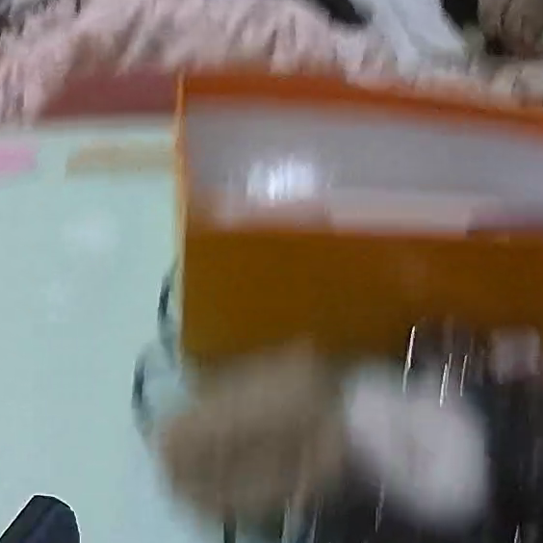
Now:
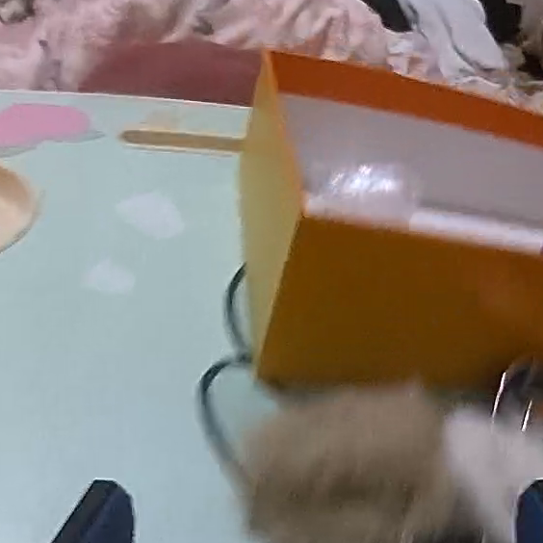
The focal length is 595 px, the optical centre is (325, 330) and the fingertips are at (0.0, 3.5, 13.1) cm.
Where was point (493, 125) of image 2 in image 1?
[413, 116]
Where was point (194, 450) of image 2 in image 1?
[129, 445]
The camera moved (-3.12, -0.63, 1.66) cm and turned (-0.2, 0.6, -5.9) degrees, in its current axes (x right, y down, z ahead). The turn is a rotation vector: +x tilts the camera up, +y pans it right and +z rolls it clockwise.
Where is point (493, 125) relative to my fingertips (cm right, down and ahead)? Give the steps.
Match in image 1: (413, 116)
Lens distortion: too large to triangulate
Estimated depth: about 26.5 cm
Right of the camera: about 8.0 cm
Down from the camera: about -9.8 cm
Offset = (right, down, depth) - fingertips = (8.0, -9.8, 26.5) - (0.0, 3.5, 13.1) = (8.0, -13.3, 13.4) cm
Between the fingers? no
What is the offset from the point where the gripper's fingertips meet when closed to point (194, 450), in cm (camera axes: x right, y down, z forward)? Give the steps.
Match in image 1: (129, 445)
Lens distortion: too large to triangulate
Estimated depth: about 16.7 cm
Right of the camera: about -3.8 cm
Down from the camera: about 3.5 cm
Offset = (right, down, depth) - fingertips = (-3.8, 3.5, 16.7) - (0.0, 3.5, 13.1) = (-3.8, 0.0, 3.6) cm
Between the fingers? no
